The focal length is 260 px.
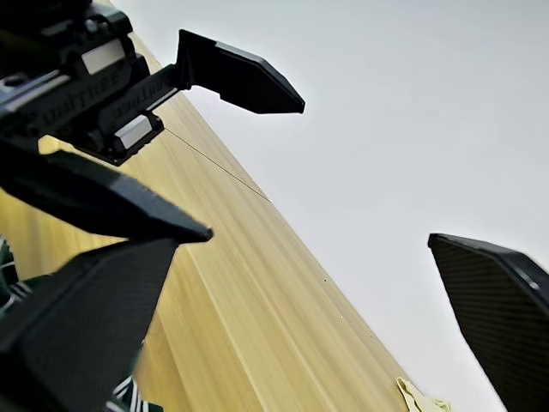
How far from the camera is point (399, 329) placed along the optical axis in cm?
62.8

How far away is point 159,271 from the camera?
72 millimetres

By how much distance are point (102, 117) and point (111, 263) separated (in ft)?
0.368

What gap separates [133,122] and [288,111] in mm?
93

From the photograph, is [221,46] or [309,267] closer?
[221,46]

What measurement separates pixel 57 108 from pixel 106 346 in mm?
104

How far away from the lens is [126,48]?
129 mm

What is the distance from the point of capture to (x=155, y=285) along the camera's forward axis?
0.234 ft

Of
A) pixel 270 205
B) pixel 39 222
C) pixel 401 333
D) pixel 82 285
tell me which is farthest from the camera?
pixel 270 205

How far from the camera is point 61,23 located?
0.104 meters

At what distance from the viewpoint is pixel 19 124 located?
9.3cm

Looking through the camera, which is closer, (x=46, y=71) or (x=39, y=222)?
(x=46, y=71)

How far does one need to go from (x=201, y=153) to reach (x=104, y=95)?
63.5cm

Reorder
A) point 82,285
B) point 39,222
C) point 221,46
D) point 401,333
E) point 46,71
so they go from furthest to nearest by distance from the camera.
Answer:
1. point 401,333
2. point 39,222
3. point 221,46
4. point 46,71
5. point 82,285

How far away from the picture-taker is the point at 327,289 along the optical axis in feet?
2.234

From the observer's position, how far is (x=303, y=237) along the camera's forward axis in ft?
2.511

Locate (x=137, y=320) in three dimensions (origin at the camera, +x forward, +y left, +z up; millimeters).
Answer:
(65, 36, -25)

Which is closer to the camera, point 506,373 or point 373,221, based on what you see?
point 506,373

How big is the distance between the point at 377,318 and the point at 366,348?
0.099 m

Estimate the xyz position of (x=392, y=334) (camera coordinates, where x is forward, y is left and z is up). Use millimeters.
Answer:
(635, -272, -276)

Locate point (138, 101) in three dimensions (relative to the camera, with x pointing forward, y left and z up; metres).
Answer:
(0.151, 0.082, 0.069)

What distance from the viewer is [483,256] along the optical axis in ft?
0.221
